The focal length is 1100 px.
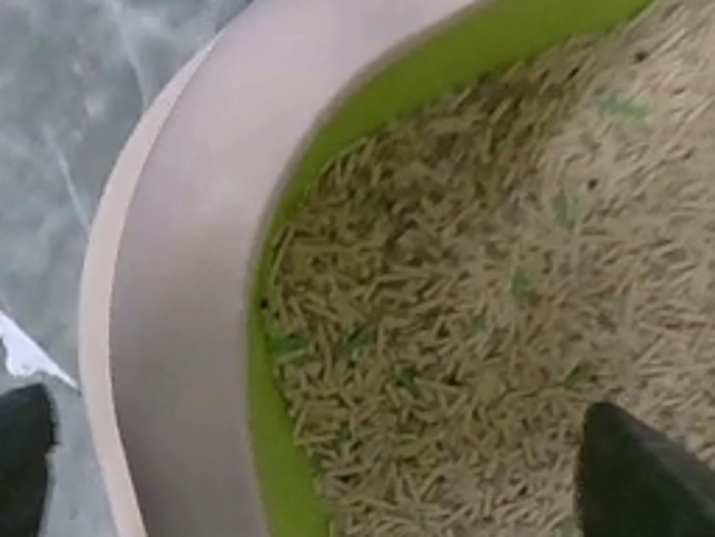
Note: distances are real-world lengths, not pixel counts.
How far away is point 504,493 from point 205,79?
6.03 inches

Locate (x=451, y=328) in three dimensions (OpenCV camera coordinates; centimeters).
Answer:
(2.1, 1.4, 24.6)

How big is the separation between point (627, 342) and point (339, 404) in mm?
66

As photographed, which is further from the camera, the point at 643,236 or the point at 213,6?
the point at 213,6

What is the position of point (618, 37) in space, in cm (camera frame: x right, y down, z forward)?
(5.9, -5.2, 24.9)

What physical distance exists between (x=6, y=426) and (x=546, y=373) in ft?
0.47

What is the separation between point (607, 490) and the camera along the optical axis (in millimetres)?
131

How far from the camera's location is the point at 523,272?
0.805ft

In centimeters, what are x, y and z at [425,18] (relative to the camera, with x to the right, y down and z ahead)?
(0.8, -2.8, 12.6)

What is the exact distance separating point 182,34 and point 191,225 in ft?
0.57

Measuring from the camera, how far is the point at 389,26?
123 mm

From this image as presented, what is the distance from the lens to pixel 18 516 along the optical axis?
0.14 m

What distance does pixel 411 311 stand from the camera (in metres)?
0.24

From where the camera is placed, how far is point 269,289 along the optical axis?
245 millimetres

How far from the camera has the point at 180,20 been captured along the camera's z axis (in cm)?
28.2

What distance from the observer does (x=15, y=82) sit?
283mm

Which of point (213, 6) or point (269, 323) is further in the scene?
point (213, 6)

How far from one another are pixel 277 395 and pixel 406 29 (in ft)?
0.45

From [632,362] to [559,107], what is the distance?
5.9 cm

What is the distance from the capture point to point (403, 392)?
247 millimetres
